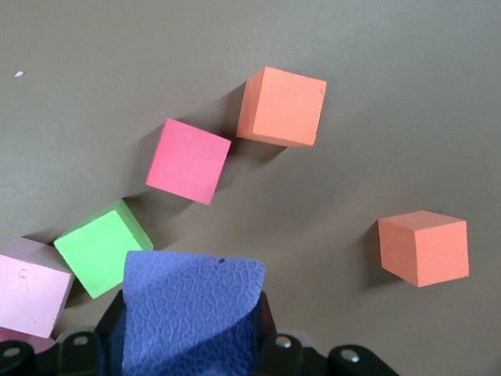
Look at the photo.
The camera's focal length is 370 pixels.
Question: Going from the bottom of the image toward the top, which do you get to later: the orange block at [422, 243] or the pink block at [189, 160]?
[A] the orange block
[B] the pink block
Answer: [B]

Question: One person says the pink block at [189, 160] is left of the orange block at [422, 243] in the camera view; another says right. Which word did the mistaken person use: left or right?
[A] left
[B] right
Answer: [B]

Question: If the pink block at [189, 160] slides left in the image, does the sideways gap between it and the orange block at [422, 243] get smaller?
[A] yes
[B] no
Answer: [B]

